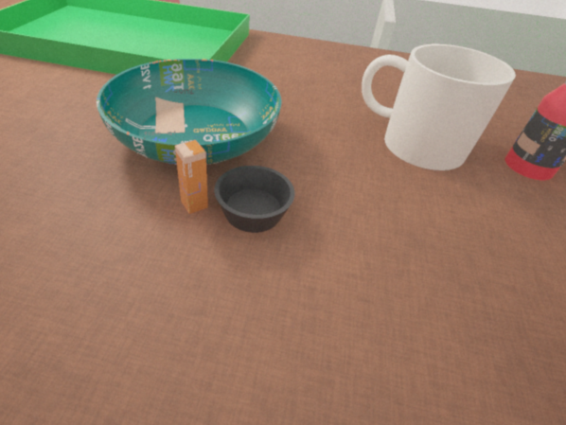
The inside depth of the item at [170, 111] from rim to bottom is 0.040 m.
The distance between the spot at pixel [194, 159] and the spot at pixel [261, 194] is 0.073 m.
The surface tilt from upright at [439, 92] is 1 deg.
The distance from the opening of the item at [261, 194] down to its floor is 0.018 m.
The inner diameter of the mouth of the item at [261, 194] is 0.057 m.
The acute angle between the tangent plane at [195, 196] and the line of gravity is 0 deg.
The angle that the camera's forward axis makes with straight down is 46 deg.
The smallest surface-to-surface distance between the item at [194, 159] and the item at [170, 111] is 0.006 m.
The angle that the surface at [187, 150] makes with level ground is 1 deg.
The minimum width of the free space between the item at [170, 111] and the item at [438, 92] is 0.099 m.
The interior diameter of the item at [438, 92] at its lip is 0.084 m.
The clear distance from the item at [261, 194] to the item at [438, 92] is 0.142 m.
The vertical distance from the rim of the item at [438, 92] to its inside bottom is 0.085 m.
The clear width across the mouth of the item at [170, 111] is 0.165 m.
